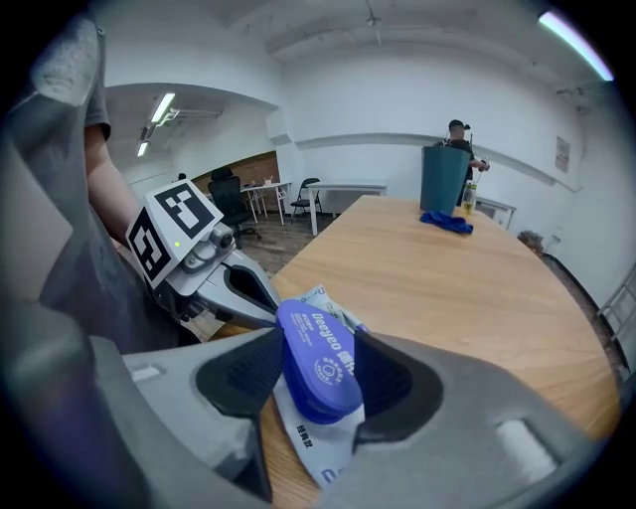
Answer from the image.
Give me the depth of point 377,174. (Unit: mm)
2213 mm
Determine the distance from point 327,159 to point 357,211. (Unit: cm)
231.7 cm
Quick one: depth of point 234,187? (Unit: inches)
80.8 in
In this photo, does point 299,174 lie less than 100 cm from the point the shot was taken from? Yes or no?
No
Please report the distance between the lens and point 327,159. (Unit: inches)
93.8 in
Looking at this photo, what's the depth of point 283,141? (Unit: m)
2.301 m
